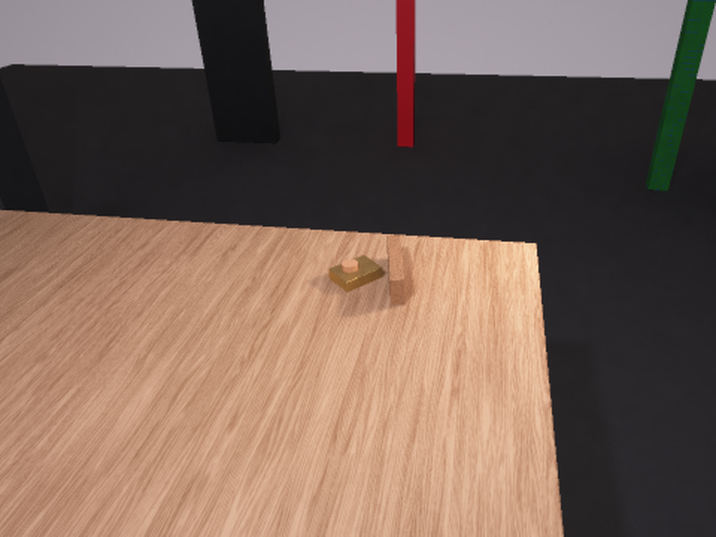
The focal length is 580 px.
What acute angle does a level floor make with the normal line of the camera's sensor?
32 deg.
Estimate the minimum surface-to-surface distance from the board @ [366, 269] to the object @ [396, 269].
0.4 inches.
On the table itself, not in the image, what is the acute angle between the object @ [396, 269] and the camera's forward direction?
2 deg.
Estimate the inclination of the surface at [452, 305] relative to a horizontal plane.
0 deg.
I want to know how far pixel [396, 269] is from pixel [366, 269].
2.9 inches.
